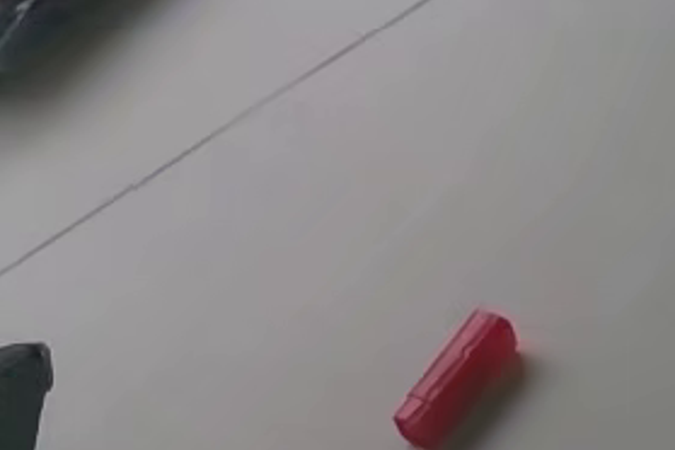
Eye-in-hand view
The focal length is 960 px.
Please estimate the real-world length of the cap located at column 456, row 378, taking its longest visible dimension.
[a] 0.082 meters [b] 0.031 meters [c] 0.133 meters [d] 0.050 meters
[b]
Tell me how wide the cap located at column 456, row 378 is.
0.013 meters
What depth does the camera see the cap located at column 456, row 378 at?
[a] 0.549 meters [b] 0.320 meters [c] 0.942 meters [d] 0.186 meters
[d]
